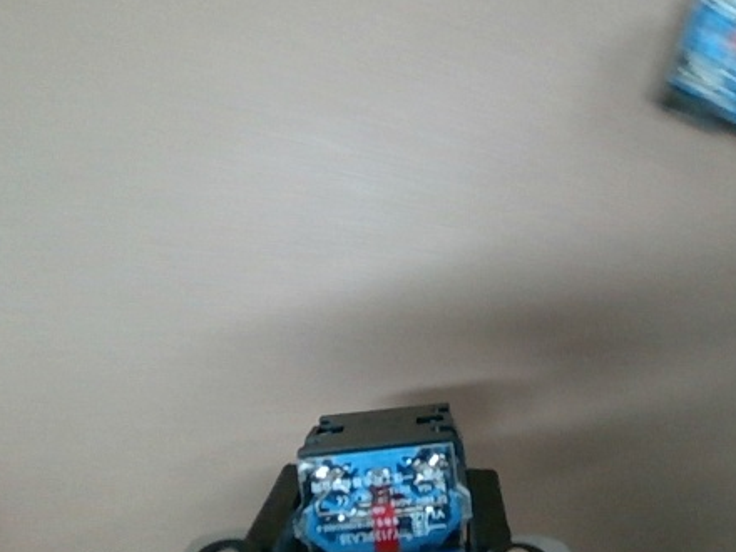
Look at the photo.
<question>Compute the depth of the point at (149, 29) in camera coordinates.</question>
<answer>The depth is 214 mm.</answer>
<question>Can you estimate how far the point at (22, 352) is from the point at (56, 268)?</question>
<answer>They're about 30 mm apart.</answer>
<question>Please report the distance between the lens and the point at (56, 268).</question>
<answer>It's 223 mm away.</answer>
<question>Camera distance of the point at (731, 465)?</question>
<answer>Somewhere near 198 mm.</answer>
<question>What's the camera depth reading for the point at (408, 22)?</question>
<answer>Its depth is about 203 mm.</answer>
<question>How long would a straight line from the point at (338, 109) to the point at (731, 465) be?</question>
<answer>Close to 170 mm.</answer>
<question>What distance separates the point at (22, 352) from the camera?</question>
<answer>Depth: 226 mm.</answer>
<question>100 mm: is the point at (305, 276) farther than that from the camera? (Y/N)</question>
<answer>Y</answer>
